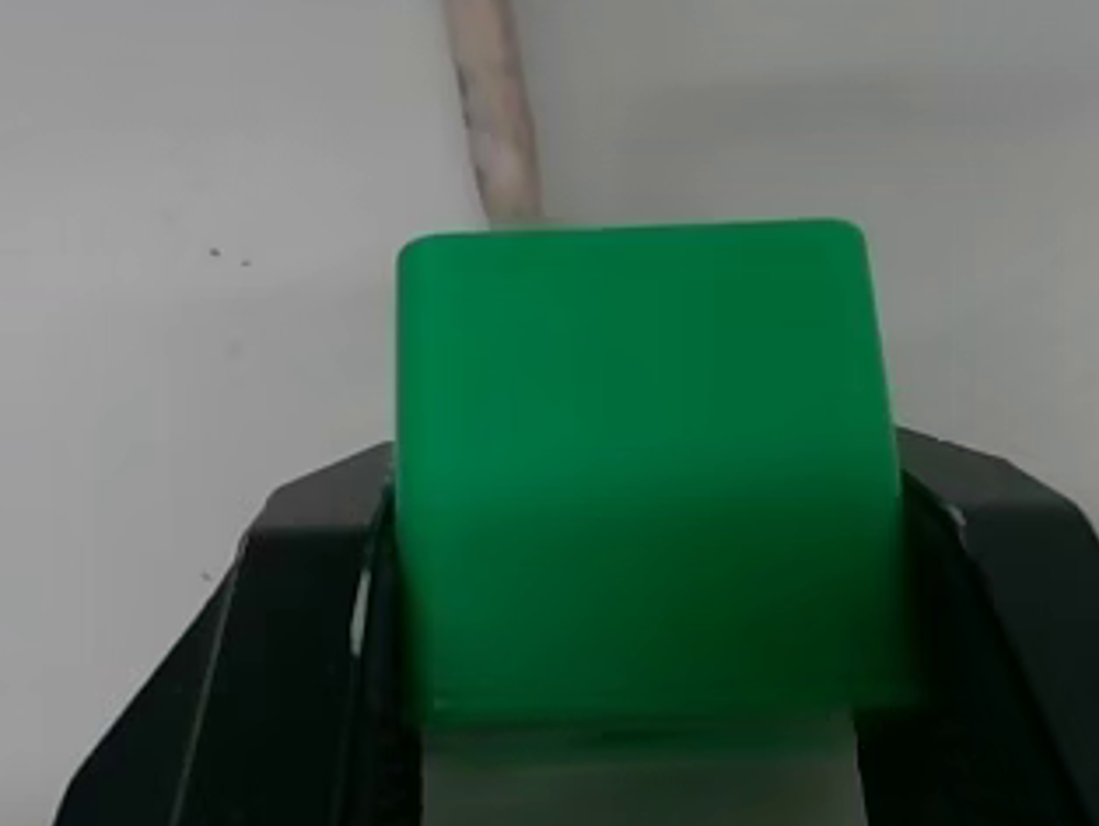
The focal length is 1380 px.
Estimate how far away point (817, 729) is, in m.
0.077
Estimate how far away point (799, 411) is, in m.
0.075
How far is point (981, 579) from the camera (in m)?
0.068
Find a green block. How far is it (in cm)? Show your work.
Position in the image: (649, 481)
Endpoints: (395, 486), (899, 468)
Size in the image = sqrt((899 - 395)**2 + (486 - 468)**2) = 504 px
True size ~ 2.7 cm
Depth = focal length * true size / size in the image = 1380 * 2.7 / 504 = 7.4 cm
